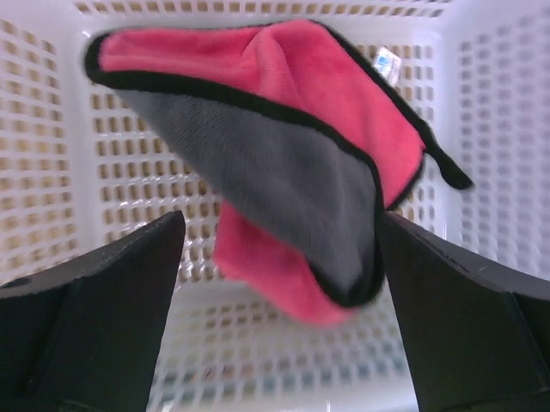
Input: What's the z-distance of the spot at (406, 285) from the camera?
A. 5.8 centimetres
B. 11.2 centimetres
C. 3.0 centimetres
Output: B.
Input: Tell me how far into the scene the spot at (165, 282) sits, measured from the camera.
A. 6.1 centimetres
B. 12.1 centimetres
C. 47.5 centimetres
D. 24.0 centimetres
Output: B.
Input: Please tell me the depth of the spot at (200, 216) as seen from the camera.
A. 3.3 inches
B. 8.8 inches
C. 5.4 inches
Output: B.
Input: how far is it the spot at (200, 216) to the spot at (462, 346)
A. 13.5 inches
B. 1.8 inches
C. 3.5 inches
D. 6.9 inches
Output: D.
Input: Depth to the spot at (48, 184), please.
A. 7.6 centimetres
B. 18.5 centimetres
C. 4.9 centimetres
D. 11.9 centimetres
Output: B.
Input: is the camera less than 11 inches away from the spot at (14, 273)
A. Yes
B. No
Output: A.
